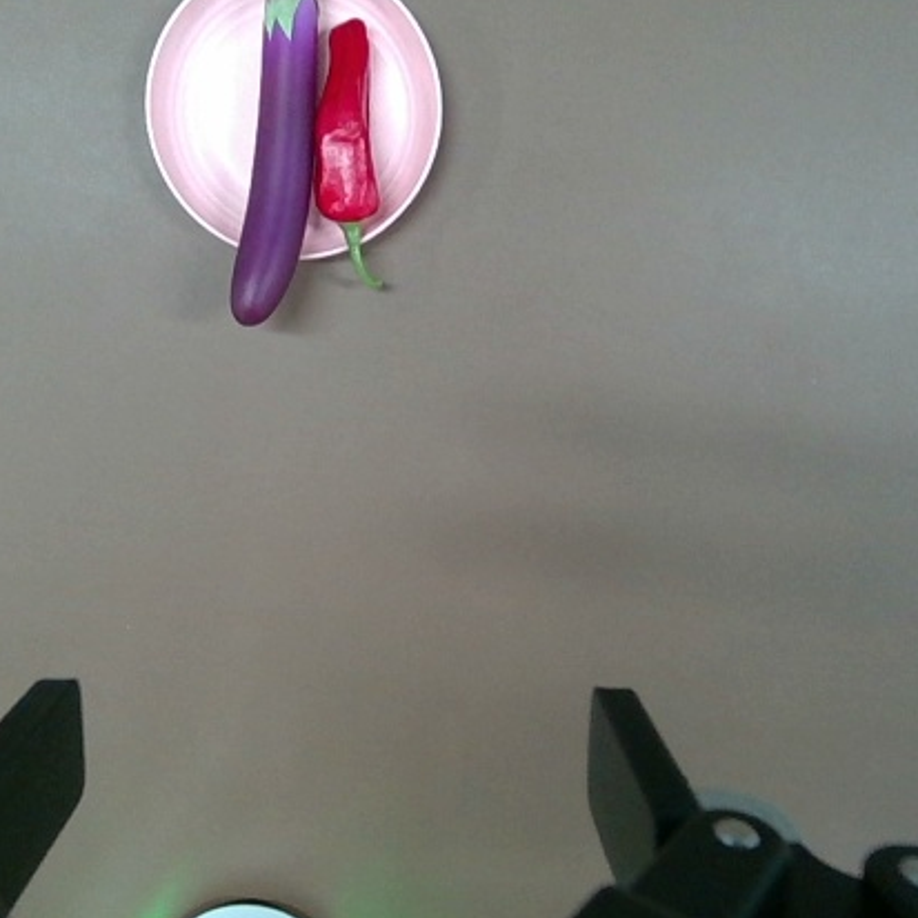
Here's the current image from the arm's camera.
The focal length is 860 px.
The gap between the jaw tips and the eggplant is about 44.6 cm.
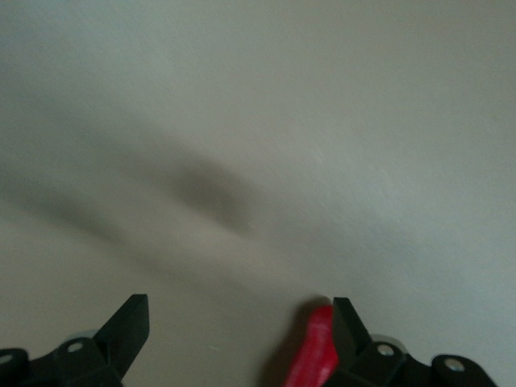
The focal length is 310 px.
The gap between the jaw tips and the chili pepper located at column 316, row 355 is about 10.6 cm.
